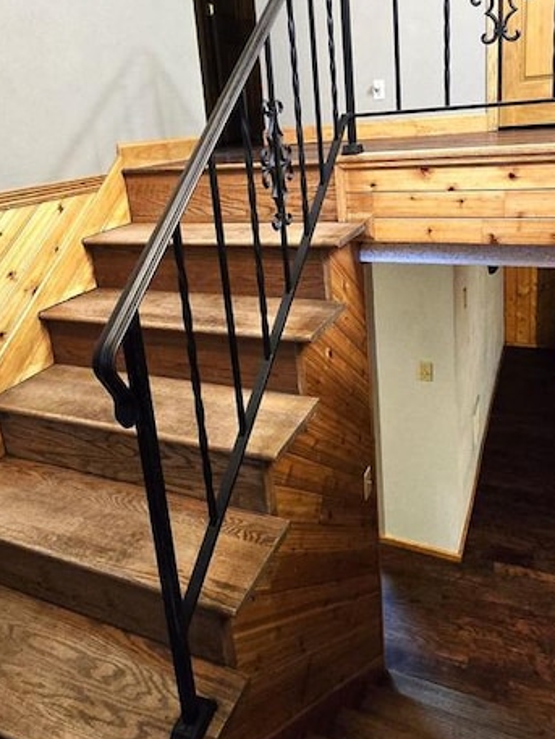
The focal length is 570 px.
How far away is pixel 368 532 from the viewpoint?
88.1 inches

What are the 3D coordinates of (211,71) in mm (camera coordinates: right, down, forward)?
(-521, -2331, 4092)

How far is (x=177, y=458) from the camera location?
1486 millimetres

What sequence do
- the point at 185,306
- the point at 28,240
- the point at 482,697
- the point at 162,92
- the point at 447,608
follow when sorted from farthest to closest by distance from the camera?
1. the point at 447,608
2. the point at 482,697
3. the point at 162,92
4. the point at 28,240
5. the point at 185,306

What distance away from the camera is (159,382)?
175cm

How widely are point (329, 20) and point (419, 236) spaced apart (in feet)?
2.44

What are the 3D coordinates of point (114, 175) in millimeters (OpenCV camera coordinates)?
(-635, -765, 2127)

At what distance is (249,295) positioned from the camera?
181 cm

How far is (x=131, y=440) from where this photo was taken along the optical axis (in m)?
1.55

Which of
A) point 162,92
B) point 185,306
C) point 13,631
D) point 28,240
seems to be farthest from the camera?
point 162,92

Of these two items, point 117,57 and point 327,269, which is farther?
point 117,57

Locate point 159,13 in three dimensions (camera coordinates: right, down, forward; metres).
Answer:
(-0.52, -1.55, 2.23)

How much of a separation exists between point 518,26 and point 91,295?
8.76ft

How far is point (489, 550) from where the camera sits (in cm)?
416

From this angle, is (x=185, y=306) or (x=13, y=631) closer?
(x=185, y=306)

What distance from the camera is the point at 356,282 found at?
1.91 metres

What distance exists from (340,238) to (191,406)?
25.6 inches

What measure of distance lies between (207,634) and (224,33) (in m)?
4.18

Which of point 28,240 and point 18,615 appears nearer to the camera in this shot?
point 18,615

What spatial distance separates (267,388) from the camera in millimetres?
1651

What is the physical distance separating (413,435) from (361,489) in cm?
181

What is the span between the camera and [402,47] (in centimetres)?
295

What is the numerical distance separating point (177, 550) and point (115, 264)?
1052mm
